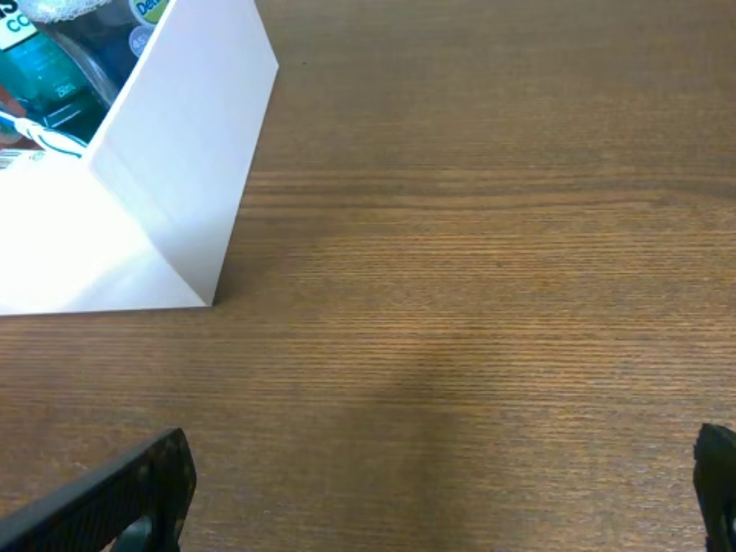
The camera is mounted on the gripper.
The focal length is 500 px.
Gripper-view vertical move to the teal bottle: up
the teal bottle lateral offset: 20.6 centimetres to the left
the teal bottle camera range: 24.7 centimetres
